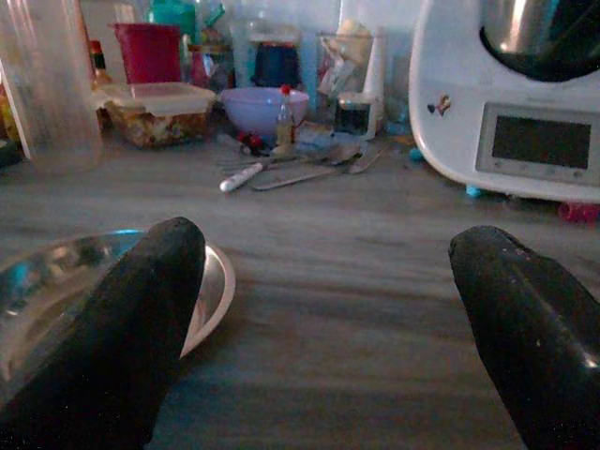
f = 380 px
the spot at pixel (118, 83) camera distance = 57.6 cm
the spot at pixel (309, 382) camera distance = 17.7 cm
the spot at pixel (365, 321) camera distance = 21.5 cm
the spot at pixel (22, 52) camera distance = 36.7 cm
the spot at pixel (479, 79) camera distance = 40.8 cm
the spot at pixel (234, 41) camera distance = 64.6 cm
